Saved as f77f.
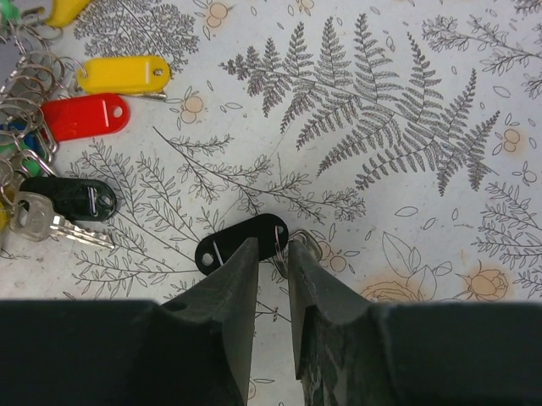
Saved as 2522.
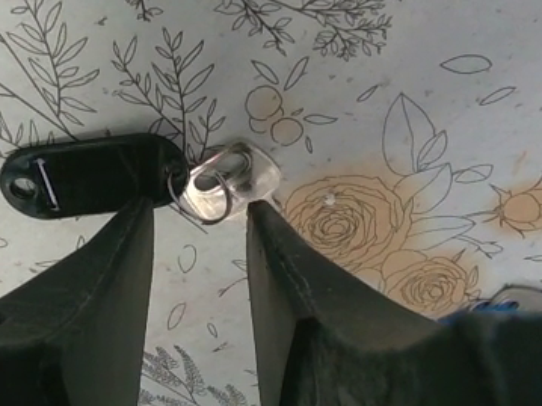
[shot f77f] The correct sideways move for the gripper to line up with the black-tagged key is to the left.
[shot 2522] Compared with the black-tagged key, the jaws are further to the right in the image.
